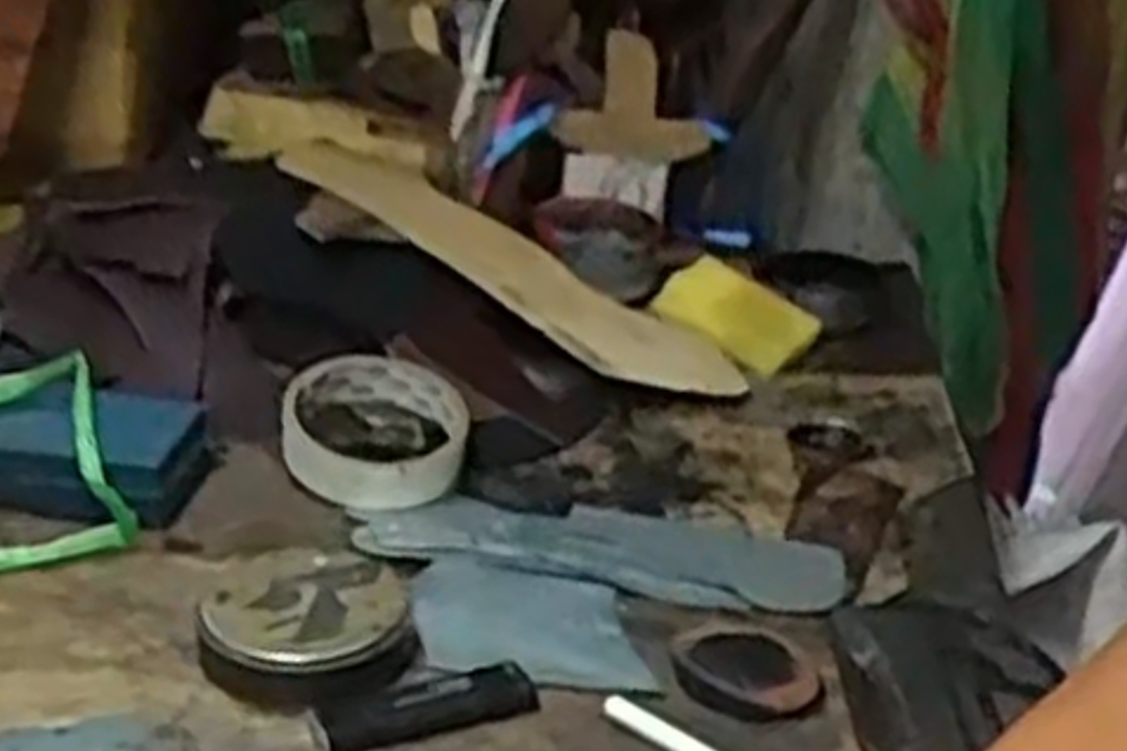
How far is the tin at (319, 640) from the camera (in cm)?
60.6
